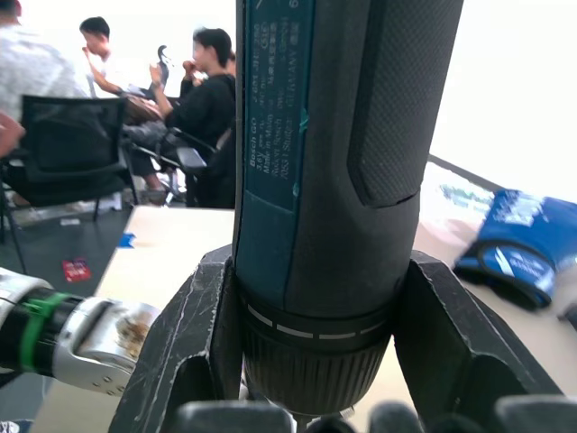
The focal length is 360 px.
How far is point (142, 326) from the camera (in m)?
0.246
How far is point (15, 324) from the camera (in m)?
0.235
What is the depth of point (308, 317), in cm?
6.8
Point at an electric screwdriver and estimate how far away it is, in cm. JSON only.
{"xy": [341, 77], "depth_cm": 5.2}
